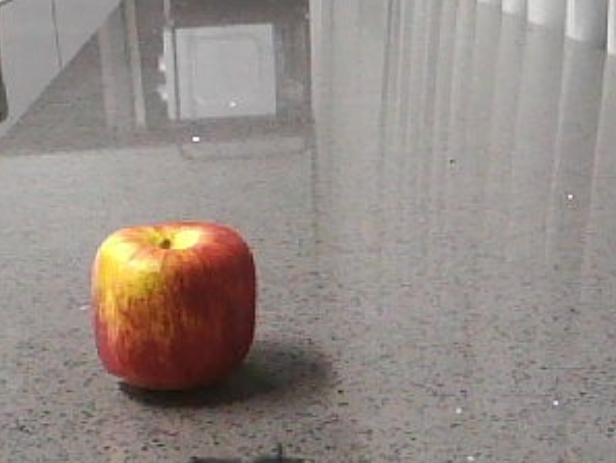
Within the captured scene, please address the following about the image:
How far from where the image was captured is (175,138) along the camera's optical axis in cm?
91.3

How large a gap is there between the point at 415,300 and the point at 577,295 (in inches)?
3.17

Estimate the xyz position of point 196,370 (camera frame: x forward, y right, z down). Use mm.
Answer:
(414, -46, 57)

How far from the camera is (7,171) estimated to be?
82.6cm

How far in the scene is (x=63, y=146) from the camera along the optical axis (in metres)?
0.90

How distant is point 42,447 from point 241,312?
95 mm

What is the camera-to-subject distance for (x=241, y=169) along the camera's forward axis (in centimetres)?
80.3

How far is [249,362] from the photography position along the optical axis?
1.511 feet

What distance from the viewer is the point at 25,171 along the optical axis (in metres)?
0.82

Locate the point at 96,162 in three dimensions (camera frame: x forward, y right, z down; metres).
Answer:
(0.837, -0.174, -0.057)

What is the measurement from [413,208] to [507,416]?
0.29 meters

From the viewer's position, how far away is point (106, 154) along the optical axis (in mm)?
866

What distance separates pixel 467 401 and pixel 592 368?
0.06 metres

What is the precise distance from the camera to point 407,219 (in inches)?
25.99

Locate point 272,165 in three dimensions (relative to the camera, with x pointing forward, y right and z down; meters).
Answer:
(0.806, -0.028, -0.052)

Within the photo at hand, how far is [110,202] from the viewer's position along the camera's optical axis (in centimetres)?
72.3
